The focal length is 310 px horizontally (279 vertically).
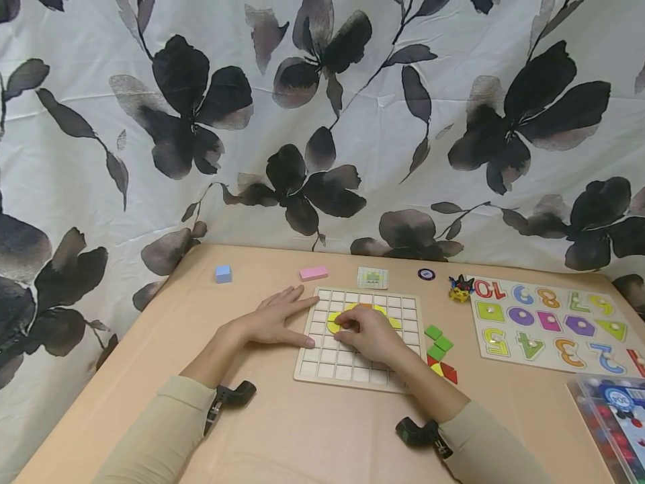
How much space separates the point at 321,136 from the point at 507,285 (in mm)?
534

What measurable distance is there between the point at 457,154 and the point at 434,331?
0.37 m

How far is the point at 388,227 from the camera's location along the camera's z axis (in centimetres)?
71.3

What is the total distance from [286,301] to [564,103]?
0.61 m

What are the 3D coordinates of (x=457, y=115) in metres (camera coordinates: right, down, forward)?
(0.219, -0.227, 0.503)

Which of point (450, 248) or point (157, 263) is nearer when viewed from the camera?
point (157, 263)

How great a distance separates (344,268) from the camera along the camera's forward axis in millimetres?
732

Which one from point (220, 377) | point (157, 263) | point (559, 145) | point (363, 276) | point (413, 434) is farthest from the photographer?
point (363, 276)

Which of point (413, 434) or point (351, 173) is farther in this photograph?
point (351, 173)

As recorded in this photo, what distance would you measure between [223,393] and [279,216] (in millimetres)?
408

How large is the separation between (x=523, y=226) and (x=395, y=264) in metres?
0.28

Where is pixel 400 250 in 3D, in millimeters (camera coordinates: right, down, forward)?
(188, 23, 751)

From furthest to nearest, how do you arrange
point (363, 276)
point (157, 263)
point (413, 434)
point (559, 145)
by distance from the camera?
1. point (363, 276)
2. point (157, 263)
3. point (559, 145)
4. point (413, 434)

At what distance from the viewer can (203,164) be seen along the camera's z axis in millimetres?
631

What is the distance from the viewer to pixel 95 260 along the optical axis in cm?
53.5

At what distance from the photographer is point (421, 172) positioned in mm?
616

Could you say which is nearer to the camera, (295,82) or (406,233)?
(295,82)

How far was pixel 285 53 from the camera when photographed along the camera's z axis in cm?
48.6

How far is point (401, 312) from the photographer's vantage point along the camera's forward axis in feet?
2.06

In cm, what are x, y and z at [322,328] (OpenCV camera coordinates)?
(0.1, 18.2, 59.7)

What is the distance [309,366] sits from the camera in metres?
0.54

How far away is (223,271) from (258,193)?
0.20m

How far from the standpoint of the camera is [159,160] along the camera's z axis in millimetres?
545
